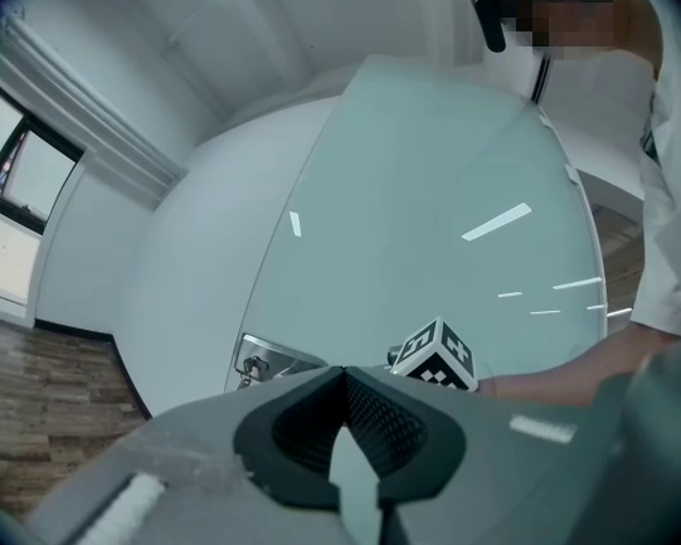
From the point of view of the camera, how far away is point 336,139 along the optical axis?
2.234 feet

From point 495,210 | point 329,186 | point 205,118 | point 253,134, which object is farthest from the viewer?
point 205,118

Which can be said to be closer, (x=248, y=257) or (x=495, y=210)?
(x=495, y=210)

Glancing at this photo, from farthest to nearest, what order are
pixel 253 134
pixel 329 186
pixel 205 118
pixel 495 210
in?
pixel 205 118
pixel 253 134
pixel 329 186
pixel 495 210

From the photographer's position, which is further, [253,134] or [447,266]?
[253,134]

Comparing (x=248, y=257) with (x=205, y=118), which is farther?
(x=205, y=118)

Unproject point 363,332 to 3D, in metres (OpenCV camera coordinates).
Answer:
(0.053, 0.141, 0.431)

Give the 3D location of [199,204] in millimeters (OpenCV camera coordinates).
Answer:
(-889, -427, 993)

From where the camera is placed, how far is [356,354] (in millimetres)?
421

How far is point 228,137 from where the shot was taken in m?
1.268

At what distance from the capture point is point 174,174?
4.516ft

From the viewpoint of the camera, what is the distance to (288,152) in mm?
814

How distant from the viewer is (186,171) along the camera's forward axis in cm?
138.1

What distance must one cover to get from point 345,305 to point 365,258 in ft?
0.422

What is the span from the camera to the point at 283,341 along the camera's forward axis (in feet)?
1.576

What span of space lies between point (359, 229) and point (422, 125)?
49.8 cm

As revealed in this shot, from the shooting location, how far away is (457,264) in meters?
0.407

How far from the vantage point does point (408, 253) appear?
45.2 centimetres

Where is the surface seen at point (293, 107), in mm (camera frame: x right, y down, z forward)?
(-318, -1147, 1045)

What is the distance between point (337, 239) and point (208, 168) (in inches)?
54.98

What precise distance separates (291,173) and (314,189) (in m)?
0.212

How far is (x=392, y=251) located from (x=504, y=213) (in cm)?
32.5

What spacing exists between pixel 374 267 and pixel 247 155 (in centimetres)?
108.6
